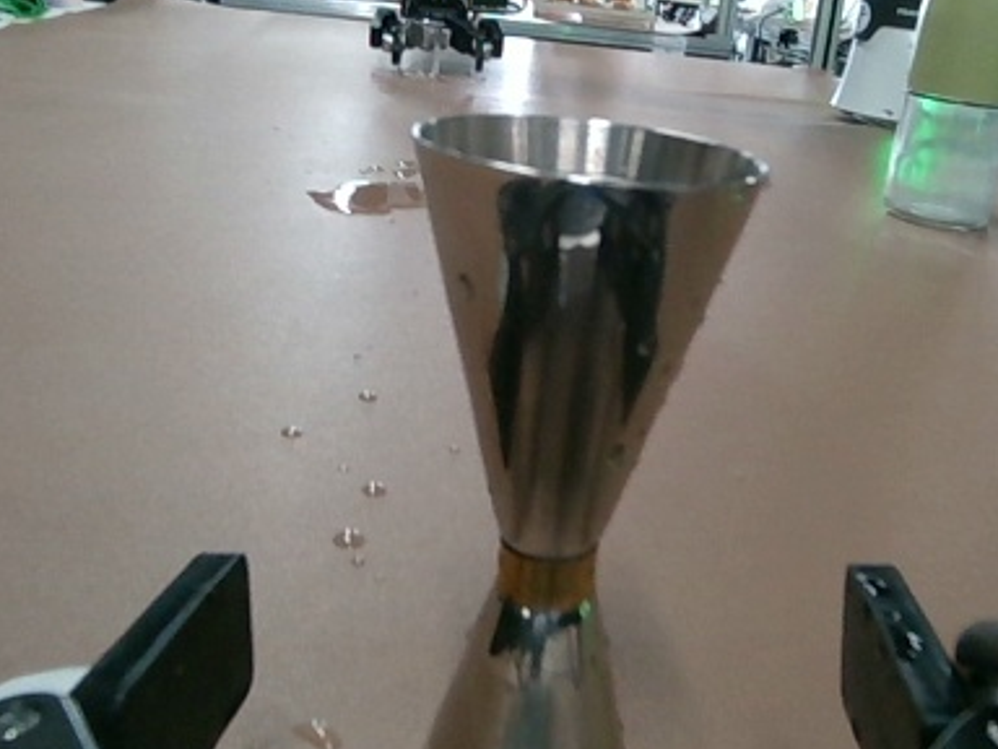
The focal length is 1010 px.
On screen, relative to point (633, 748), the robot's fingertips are higher.
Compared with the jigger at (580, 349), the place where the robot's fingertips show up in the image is lower.
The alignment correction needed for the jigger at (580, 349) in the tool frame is 0.7 cm to the right and 4.9 cm up.
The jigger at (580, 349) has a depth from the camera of 13.1 cm.
